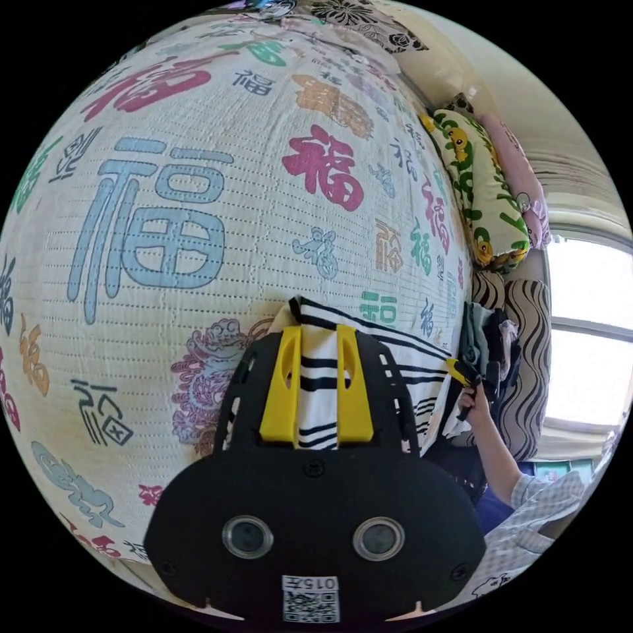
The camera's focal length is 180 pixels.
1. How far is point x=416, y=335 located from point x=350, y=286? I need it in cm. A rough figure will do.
~20 cm
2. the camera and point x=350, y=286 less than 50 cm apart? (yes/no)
Yes
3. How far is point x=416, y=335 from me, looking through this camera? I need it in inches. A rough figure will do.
Around 13 in.
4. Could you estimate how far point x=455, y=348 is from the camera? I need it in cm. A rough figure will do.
Estimated at 61 cm.
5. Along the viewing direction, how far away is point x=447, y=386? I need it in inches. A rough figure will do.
24 in.
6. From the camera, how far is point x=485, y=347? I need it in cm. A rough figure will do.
It's about 60 cm away.
